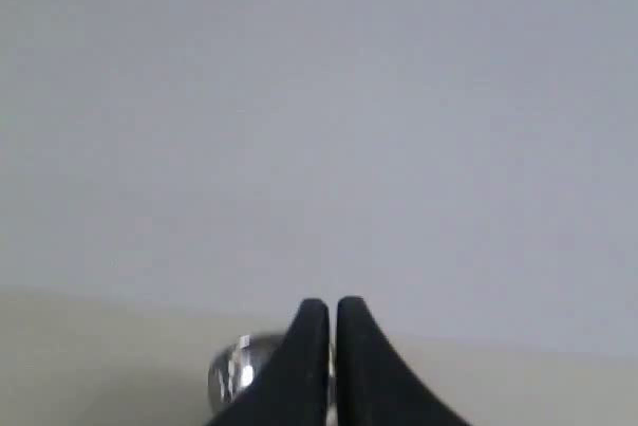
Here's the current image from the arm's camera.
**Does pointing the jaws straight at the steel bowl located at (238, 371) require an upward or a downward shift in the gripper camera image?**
down

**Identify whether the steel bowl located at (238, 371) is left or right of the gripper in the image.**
left

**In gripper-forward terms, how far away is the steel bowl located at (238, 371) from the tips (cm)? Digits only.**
31.7

